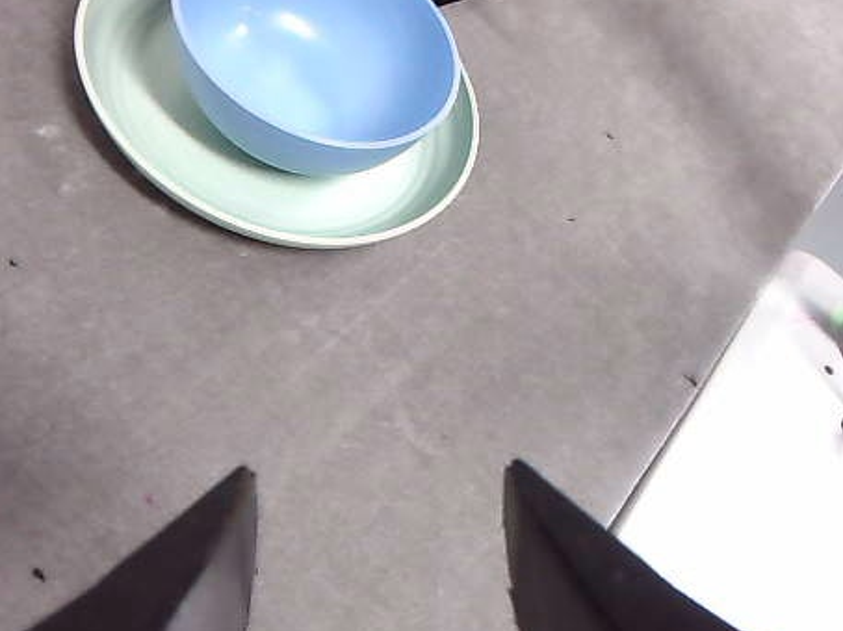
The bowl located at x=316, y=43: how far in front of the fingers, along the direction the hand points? Estimated 14.1 in.
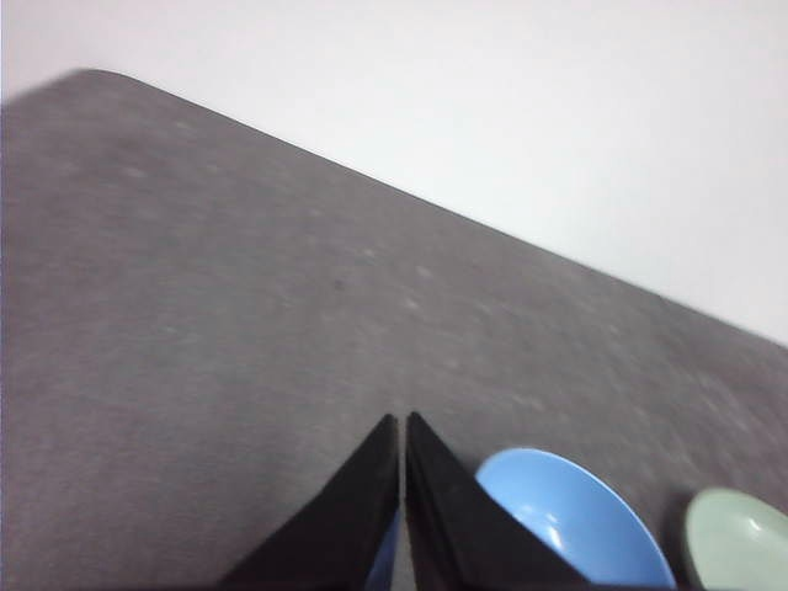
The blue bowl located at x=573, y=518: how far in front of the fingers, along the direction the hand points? Estimated 7.7 in.
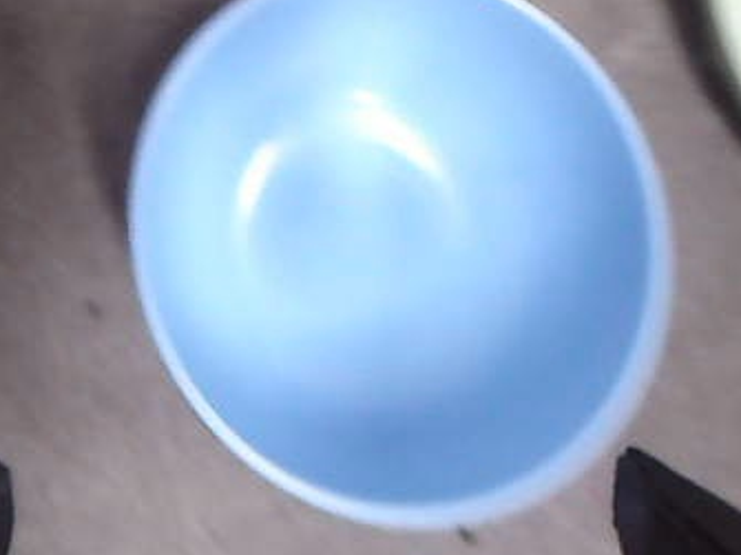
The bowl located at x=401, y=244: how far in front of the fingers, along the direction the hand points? Estimated 6.7 in.
